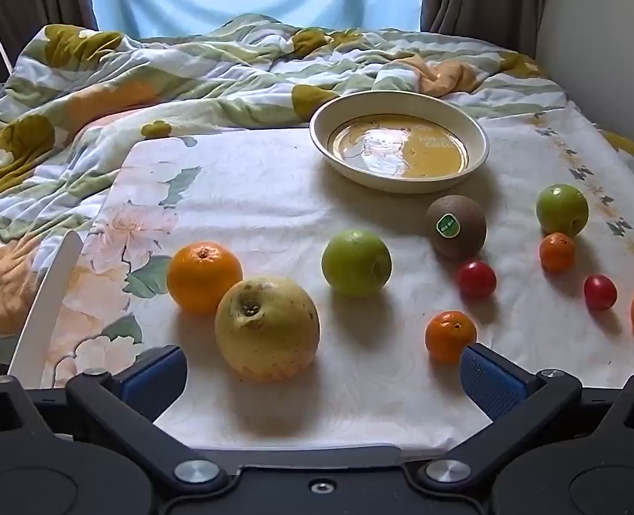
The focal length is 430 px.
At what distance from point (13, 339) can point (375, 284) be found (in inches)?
25.20

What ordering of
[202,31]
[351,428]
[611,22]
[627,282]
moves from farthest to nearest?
[202,31] > [611,22] > [627,282] > [351,428]

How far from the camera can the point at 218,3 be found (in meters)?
1.389

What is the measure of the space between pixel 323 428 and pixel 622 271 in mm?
318

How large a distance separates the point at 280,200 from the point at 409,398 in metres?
0.228

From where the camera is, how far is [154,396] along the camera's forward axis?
11.7cm

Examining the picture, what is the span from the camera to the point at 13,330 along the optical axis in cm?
58.4

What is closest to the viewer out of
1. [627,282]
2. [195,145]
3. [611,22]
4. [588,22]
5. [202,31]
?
[627,282]

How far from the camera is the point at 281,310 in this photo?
25.5 cm

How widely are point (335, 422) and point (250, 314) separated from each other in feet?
0.291

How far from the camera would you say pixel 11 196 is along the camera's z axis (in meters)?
0.730

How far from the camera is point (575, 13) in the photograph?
1.007 meters

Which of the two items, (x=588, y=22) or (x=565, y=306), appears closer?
(x=565, y=306)

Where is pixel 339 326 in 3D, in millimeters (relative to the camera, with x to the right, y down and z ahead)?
(17, 51, 312)

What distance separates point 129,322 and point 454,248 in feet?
0.883

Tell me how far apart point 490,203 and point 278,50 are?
944mm

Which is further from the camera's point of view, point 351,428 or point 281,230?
point 281,230

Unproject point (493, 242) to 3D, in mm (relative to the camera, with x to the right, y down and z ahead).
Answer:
(162, -13, 369)

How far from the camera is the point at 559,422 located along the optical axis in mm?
75

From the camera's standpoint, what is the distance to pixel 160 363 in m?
0.123

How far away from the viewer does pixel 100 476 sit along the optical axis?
54mm

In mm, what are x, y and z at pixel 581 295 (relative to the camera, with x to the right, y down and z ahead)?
(232, 34, 323)

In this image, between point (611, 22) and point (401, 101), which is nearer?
point (401, 101)
